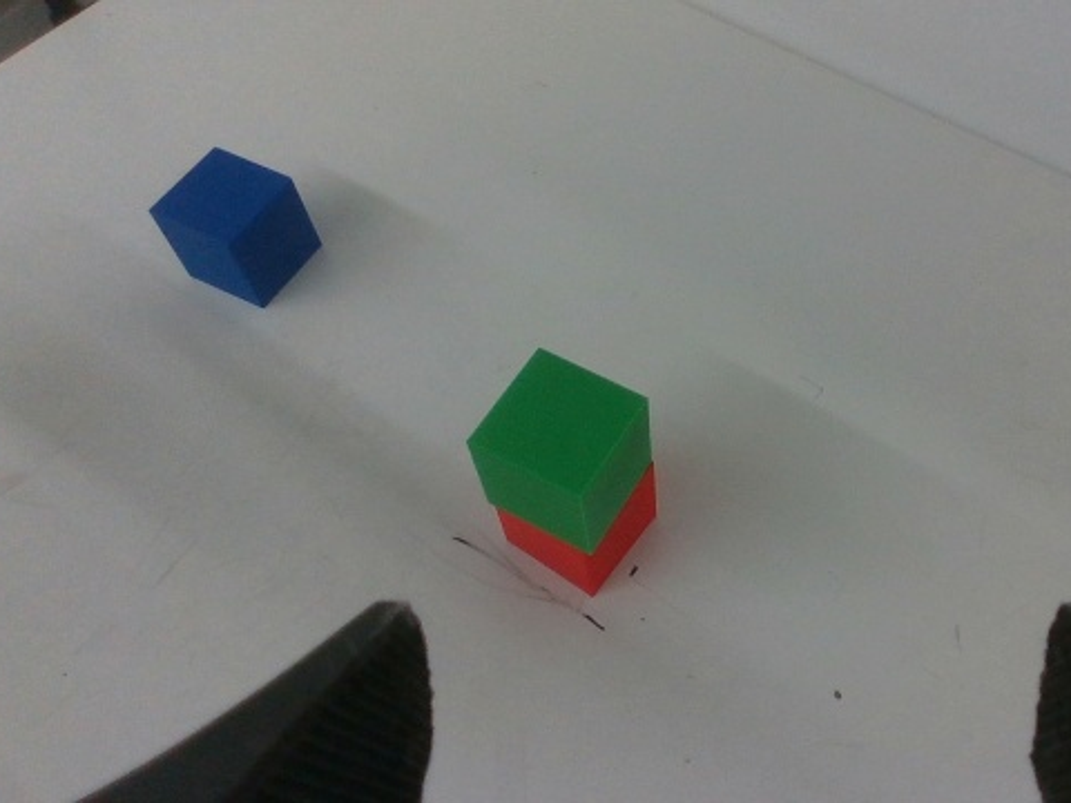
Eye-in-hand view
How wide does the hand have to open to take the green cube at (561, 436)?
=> 66 mm
